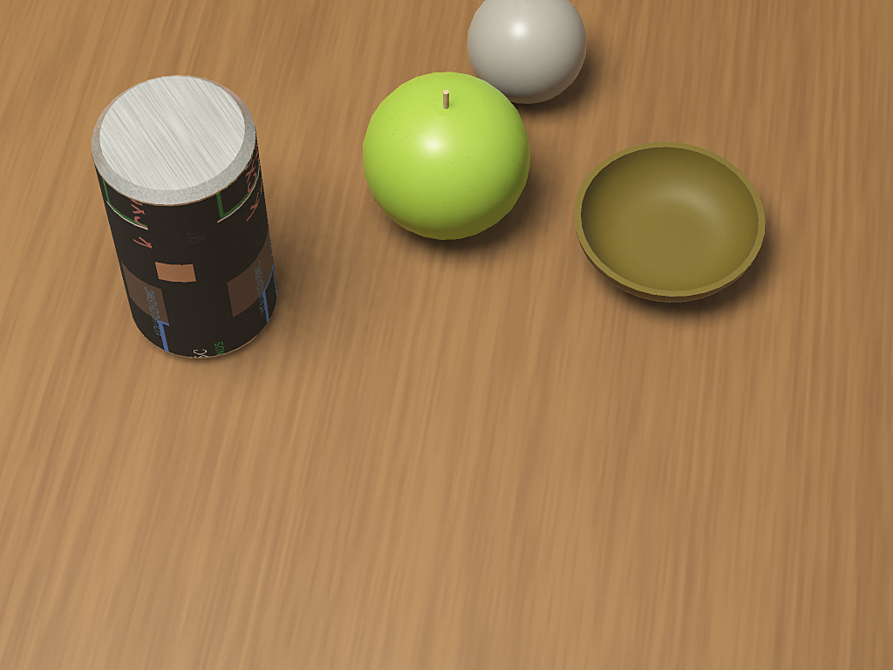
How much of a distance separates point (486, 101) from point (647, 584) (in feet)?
0.729

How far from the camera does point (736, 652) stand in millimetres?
806

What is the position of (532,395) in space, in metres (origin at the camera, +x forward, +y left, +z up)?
(0.872, -0.038, -0.027)

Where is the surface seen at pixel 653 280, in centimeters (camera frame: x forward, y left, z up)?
(90.0, -9.4, 2.5)

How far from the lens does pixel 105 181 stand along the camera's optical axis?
0.789m

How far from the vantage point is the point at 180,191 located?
78.1 cm

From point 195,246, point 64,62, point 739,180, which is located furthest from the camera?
point 64,62

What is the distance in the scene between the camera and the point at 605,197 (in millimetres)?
916

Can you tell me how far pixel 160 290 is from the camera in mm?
836

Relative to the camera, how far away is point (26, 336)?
0.889m

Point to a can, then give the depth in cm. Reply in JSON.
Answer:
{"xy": [187, 214], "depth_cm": 78.9}

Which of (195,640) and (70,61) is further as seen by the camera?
(70,61)

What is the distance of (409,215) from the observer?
88.0 cm

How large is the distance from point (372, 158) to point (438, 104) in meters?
0.038

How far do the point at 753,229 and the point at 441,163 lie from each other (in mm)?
147

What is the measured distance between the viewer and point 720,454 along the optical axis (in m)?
0.856

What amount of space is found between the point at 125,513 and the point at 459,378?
156 millimetres

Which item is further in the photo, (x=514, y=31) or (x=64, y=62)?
(x=64, y=62)
